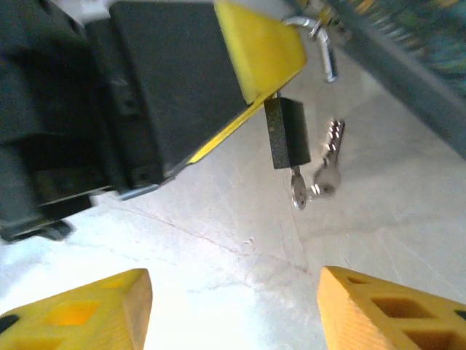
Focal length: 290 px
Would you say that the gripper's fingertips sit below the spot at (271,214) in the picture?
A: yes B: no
A
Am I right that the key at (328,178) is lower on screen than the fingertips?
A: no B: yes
A
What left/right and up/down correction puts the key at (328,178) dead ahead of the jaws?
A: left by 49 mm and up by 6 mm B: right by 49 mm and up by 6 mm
B
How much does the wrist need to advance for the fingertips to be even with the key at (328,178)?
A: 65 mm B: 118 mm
A
